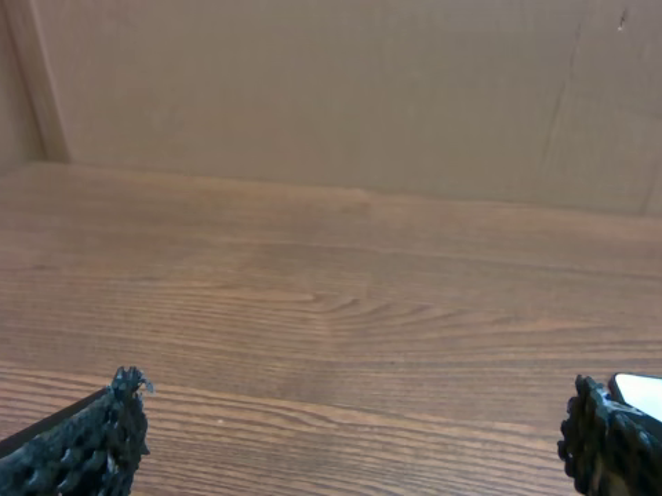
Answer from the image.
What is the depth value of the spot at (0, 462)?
6.4 cm
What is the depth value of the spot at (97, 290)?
41.4 cm
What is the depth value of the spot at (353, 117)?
58.4 cm
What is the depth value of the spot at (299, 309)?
39.4 cm
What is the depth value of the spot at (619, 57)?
49.7 cm
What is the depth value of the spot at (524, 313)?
38.9 cm
